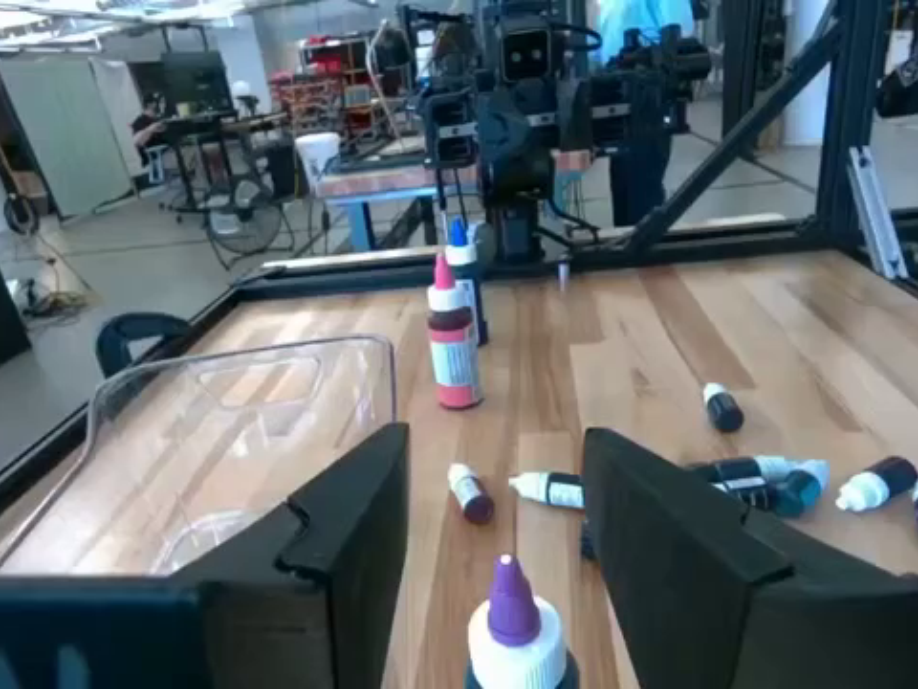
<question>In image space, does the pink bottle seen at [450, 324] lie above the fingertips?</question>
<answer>Yes.</answer>
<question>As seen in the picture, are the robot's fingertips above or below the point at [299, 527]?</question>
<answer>Above.</answer>
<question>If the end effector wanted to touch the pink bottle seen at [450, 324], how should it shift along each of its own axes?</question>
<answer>Left 13 mm, down 90 mm, forward 363 mm.</answer>
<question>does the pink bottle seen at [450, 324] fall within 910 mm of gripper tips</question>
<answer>Yes.</answer>
